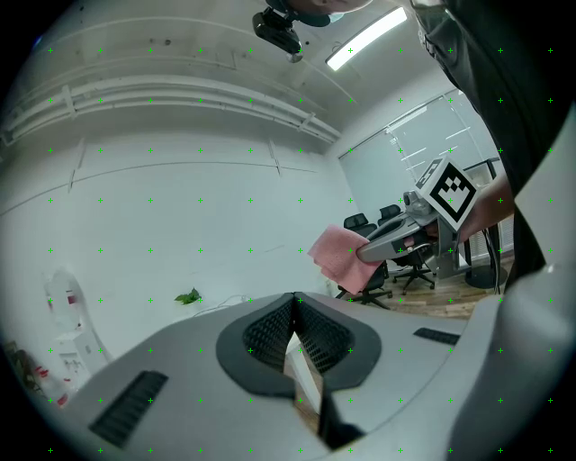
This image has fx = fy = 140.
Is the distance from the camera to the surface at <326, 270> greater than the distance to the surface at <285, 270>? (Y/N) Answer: N
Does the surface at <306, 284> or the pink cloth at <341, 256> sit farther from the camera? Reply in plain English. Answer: Out of the surface at <306, 284> and the pink cloth at <341, 256>, the one further from the camera is the surface at <306, 284>.
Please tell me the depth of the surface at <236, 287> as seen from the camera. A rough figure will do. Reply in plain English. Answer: The distance between the camera and the surface at <236, 287> comes out to 1.2 m.
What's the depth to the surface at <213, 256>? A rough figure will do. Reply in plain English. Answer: The surface at <213, 256> sits 1.1 m from the camera.
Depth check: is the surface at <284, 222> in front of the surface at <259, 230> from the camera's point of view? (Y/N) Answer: N
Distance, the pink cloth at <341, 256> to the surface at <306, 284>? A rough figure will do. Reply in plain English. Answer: Straight-line distance, the pink cloth at <341, 256> to the surface at <306, 284>: 1.6 m.
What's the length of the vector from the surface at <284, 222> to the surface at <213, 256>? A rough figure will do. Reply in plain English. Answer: The vector from the surface at <284, 222> to the surface at <213, 256> has a length of 0.9 m.
